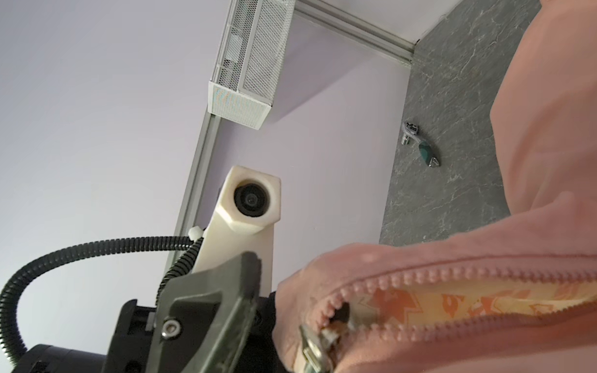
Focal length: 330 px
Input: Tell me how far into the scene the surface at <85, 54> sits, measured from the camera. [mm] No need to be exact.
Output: Approximately 640 millimeters.
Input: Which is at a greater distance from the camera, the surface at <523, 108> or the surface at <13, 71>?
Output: The surface at <13, 71>, by depth.
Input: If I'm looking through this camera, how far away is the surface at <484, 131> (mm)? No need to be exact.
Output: Looks like 438 millimeters.
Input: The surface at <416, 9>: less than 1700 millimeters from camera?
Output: yes
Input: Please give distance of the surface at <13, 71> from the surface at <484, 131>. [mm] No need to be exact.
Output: The distance is about 760 millimeters.
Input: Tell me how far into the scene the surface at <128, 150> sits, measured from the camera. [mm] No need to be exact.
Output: It's 634 millimeters away.
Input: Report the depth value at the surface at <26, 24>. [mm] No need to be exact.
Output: About 629 millimeters from the camera.
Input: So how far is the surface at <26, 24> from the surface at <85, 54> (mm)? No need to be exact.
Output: ~95 millimeters
